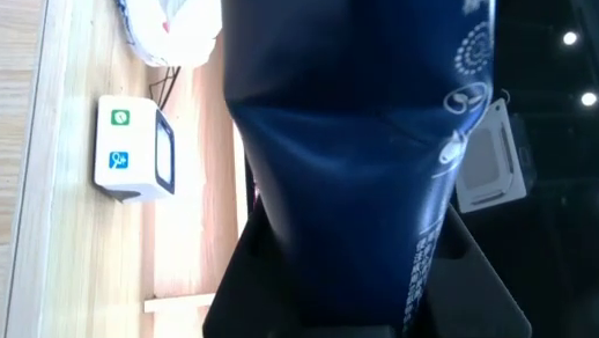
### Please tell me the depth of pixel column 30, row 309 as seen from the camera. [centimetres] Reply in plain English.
Pixel column 30, row 309 has a depth from the camera of 25.0 centimetres.

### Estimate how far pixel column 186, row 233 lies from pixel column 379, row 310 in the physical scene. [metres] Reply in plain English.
The actual distance between pixel column 379, row 310 and pixel column 186, row 233 is close to 0.723 metres.

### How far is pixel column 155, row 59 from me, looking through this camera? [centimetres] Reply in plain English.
Pixel column 155, row 59 sits 54.1 centimetres from the camera.

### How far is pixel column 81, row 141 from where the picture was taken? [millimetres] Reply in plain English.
In camera coordinates, pixel column 81, row 141 has a depth of 340 millimetres.

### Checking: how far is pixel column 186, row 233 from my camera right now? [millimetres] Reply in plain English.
The camera sees pixel column 186, row 233 at a depth of 745 millimetres.

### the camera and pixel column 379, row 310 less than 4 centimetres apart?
no

